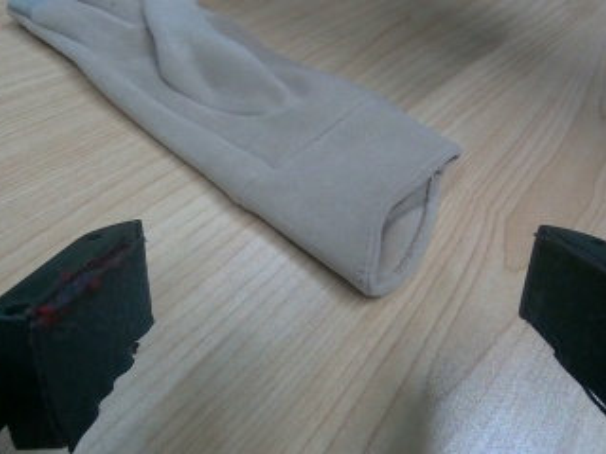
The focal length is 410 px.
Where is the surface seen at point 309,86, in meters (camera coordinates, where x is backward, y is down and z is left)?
(-0.193, -0.066, -0.003)

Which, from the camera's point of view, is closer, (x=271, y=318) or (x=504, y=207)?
(x=271, y=318)

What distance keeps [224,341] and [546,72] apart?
0.236 meters

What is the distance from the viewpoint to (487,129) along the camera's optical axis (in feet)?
0.645

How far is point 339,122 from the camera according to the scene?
17.8cm

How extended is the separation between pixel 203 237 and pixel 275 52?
0.129 meters

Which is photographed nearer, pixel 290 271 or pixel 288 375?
pixel 288 375

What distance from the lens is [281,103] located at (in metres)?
0.190

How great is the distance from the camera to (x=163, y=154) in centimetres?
16.6

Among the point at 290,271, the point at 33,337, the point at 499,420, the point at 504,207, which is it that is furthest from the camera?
the point at 504,207

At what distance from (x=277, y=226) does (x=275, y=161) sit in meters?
0.032

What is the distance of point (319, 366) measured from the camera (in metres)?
0.116

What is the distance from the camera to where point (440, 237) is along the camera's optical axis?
0.151 metres

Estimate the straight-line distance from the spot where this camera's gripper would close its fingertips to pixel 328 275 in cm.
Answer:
2.4

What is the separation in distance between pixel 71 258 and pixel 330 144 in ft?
0.388

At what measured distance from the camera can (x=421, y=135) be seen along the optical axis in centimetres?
17.4

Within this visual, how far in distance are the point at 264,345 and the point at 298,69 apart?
0.465 feet

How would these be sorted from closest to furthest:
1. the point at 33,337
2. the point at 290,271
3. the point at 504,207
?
the point at 33,337 → the point at 290,271 → the point at 504,207

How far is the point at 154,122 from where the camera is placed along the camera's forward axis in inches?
6.88

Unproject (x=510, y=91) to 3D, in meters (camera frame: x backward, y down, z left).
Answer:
(-0.220, -0.072, -0.111)

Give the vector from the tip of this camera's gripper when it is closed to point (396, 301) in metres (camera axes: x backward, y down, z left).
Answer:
(-0.019, 0.016, -0.022)

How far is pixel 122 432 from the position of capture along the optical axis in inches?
3.96

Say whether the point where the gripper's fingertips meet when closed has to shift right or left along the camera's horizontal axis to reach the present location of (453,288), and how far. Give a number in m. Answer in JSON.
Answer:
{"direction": "right", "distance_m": 0.042}

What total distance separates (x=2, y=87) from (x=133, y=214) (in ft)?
0.338

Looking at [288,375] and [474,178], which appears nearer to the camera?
[288,375]

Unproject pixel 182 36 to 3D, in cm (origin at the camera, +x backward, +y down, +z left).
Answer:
(-19.9, -9.3, 5.9)

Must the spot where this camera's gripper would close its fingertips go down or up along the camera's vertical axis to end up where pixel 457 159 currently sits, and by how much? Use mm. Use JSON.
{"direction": "up", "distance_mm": 37}
